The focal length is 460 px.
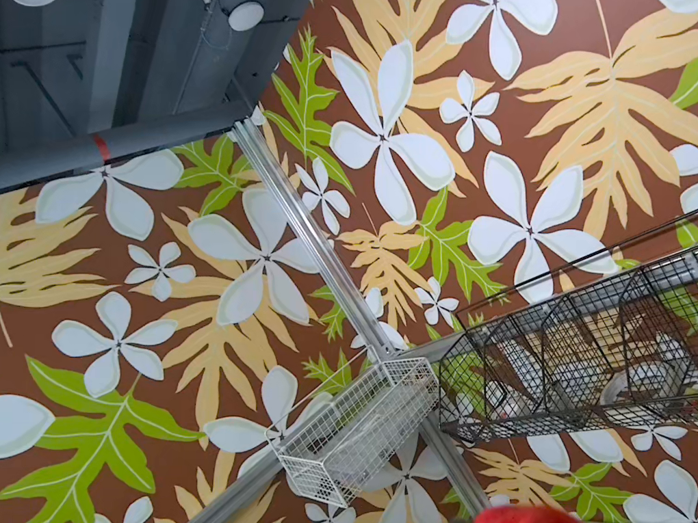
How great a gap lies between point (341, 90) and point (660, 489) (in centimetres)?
78.3

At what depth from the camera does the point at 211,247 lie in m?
0.94

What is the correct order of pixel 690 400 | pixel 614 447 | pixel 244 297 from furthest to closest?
1. pixel 244 297
2. pixel 614 447
3. pixel 690 400

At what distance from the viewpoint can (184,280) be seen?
89.7cm

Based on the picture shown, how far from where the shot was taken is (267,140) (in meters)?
1.00

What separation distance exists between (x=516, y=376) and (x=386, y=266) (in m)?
0.31

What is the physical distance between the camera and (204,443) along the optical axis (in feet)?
2.70

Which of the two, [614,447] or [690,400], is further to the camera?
[614,447]

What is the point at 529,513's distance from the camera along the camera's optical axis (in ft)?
0.27

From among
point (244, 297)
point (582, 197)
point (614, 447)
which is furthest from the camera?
point (244, 297)

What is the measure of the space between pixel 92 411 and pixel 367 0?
2.204ft

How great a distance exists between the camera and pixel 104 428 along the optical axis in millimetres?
778

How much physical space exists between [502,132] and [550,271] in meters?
0.19

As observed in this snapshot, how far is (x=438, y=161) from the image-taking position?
0.68m

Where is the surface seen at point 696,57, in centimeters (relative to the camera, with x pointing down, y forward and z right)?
(-18.6, 38.3, 33.1)

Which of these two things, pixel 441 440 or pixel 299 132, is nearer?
pixel 299 132

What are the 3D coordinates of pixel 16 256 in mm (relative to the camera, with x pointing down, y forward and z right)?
(-4, 808, -451)

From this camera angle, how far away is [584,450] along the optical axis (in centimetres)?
70.7

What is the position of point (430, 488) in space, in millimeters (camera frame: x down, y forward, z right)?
(462, 972, 180)

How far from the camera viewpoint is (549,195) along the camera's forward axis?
22.09 inches

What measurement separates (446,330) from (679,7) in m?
0.59

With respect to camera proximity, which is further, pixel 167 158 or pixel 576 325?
pixel 167 158

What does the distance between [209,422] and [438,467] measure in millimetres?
481
